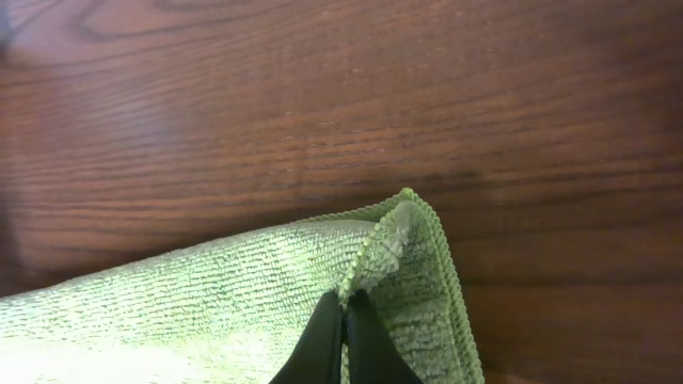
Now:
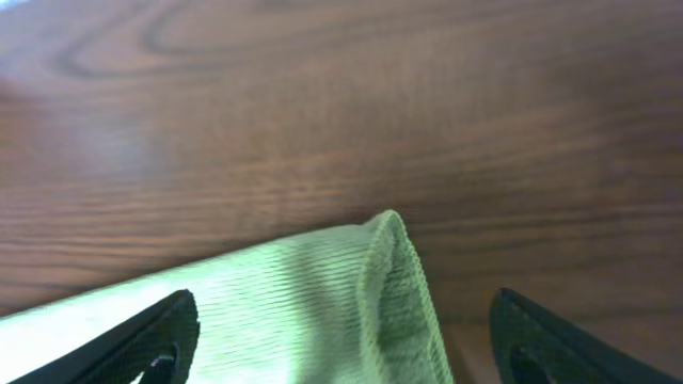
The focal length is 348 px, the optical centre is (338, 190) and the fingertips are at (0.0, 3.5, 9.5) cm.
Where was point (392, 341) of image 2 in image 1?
[405, 306]
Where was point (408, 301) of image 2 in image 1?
[423, 266]
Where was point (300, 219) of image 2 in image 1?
[320, 176]
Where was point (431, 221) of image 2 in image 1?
[465, 174]
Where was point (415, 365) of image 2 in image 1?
[433, 329]
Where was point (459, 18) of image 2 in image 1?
out of view
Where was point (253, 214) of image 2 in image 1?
[271, 173]
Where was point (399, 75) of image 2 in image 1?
[427, 15]
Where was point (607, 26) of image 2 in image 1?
out of view
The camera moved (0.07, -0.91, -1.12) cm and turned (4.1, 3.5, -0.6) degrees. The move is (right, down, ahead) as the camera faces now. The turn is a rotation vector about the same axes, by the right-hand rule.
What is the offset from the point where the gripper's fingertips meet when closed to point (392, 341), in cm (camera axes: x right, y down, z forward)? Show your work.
Match in image 1: (405, 306)
Lens distortion: small
Without the rotation = (405, 306) rotated by (-4.1, -3.5, 0.6) degrees = (383, 334)
Shift in x = 383 - 392 = -9 px, too small to triangulate
Depth by eye: about 12.8 cm
Right of the camera = (x - centre x) * depth / focal length = (392 - 338) * 12.8 / 348 = 2.0 cm
Down from the camera = (y - centre y) * depth / focal length = (341 - 190) * 12.8 / 348 = 5.6 cm
Offset = (right, down, depth) - fingertips = (2.0, 5.6, 12.8) - (0.0, 3.5, 9.5) = (2.0, 2.1, 3.3) cm
If I closed now, would that point be between the fingertips? no
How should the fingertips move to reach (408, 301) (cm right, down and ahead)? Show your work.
Match in image 1: (423, 266)
Lens distortion: small
Without the rotation = (423, 266) rotated by (-4.1, -3.5, 0.6) degrees = (401, 292)
Shift in y = 292 - 301 = -9 px, too small to triangulate
Depth by eye: about 13.1 cm
Right of the camera = (x - centre x) * depth / focal length = (408 - 338) * 13.1 / 348 = 2.6 cm
Down from the camera = (y - centre y) * depth / focal length = (301 - 190) * 13.1 / 348 = 4.2 cm
Offset = (right, down, depth) - fingertips = (2.6, 4.2, 13.1) - (0.0, 3.5, 9.5) = (2.6, 0.7, 3.6) cm
If I closed now, would that point be between the fingertips? no
